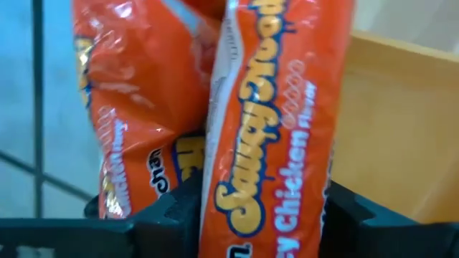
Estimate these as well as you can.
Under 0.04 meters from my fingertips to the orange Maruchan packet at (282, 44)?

no

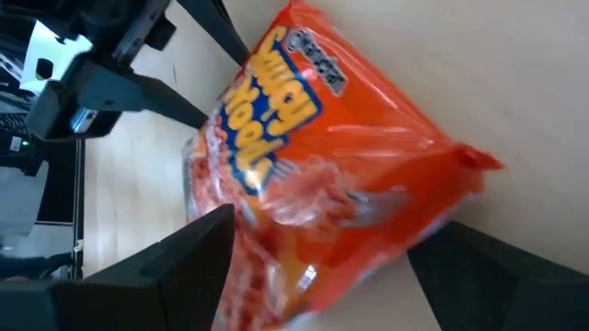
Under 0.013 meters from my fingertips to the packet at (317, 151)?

no

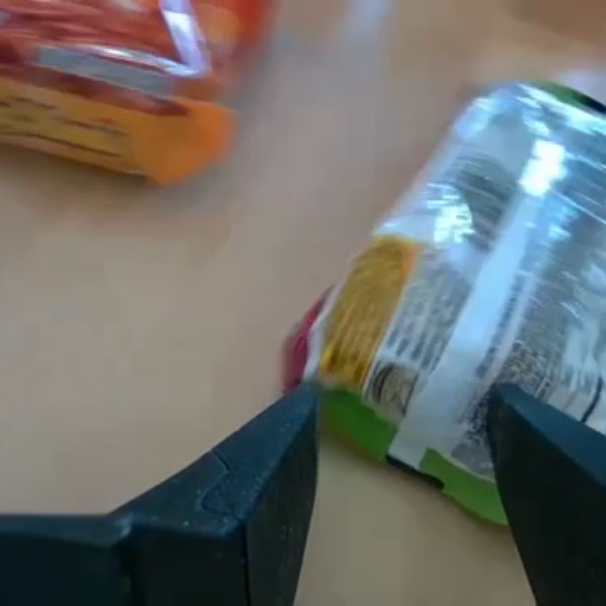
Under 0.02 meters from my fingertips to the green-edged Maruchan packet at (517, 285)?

no

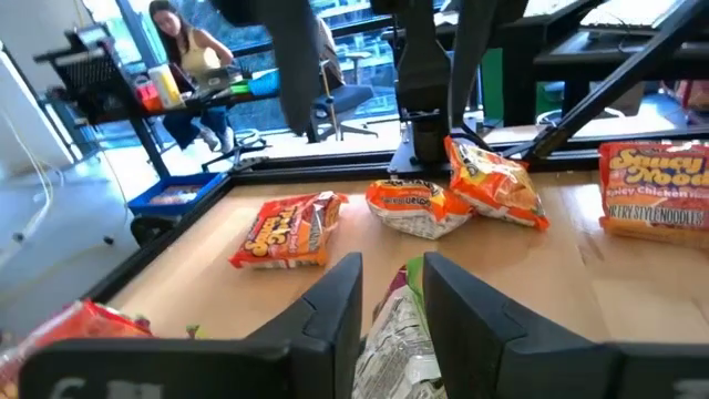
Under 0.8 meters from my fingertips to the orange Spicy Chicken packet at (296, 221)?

yes

